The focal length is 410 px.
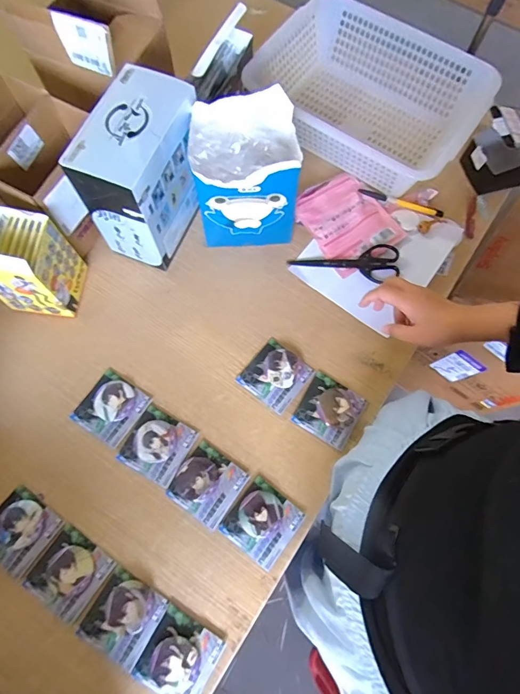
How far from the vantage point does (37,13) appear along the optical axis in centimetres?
56.0

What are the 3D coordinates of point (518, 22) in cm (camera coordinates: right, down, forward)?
(121.5, -152.3, 191.8)

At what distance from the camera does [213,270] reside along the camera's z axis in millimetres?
647

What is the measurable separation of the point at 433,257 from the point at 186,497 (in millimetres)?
516

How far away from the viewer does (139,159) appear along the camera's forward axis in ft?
1.582

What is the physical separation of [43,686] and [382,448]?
0.488 m

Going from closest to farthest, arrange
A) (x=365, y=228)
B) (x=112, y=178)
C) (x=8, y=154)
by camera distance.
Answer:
(x=112, y=178)
(x=8, y=154)
(x=365, y=228)

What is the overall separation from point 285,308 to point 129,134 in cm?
31.2

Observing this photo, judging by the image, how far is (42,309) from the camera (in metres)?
0.604

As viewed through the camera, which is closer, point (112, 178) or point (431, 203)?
point (112, 178)

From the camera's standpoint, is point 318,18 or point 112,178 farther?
point 318,18

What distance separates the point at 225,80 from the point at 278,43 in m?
0.138

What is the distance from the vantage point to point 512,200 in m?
0.906

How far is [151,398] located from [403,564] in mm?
391

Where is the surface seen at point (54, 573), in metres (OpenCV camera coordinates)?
(-0.256, 0.281, 0.508)

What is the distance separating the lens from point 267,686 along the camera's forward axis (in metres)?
1.072

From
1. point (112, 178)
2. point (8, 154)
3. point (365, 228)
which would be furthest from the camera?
point (365, 228)

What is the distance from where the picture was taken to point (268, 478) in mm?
554

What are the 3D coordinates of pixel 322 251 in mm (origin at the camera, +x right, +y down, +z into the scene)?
(99, -152, 654)

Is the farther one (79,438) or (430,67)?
(430,67)

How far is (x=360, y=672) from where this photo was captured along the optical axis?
376 millimetres

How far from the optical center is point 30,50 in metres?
0.604

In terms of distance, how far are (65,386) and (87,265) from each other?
0.630 ft
